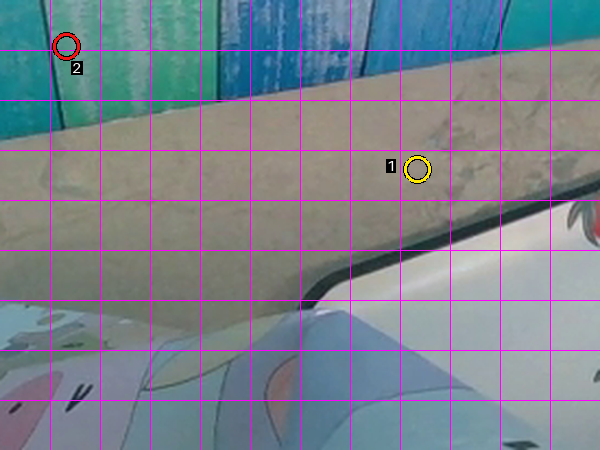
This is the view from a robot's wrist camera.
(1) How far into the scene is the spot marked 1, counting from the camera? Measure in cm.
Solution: The depth is 48.5 centimetres.
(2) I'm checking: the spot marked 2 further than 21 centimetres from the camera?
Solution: Yes.
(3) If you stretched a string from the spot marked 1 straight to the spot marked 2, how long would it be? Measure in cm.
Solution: The distance is about 20.3 centimetres.
